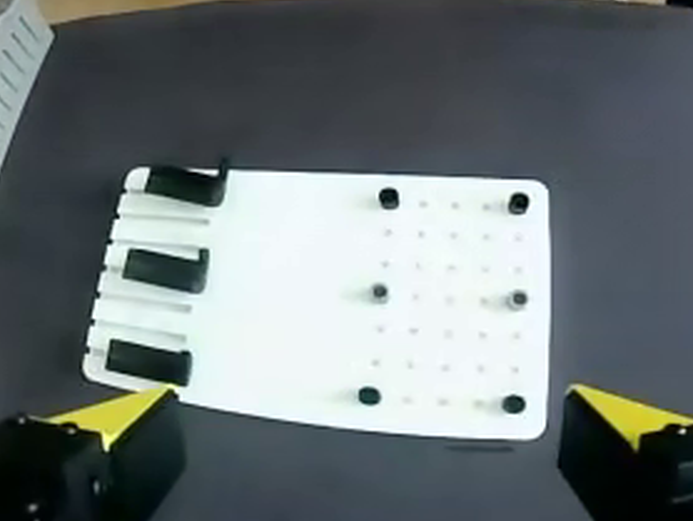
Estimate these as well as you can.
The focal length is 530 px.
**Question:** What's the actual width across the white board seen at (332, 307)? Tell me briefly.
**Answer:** Roughly 6.2 inches.

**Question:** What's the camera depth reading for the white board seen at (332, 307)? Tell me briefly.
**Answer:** 12.2 inches or so.

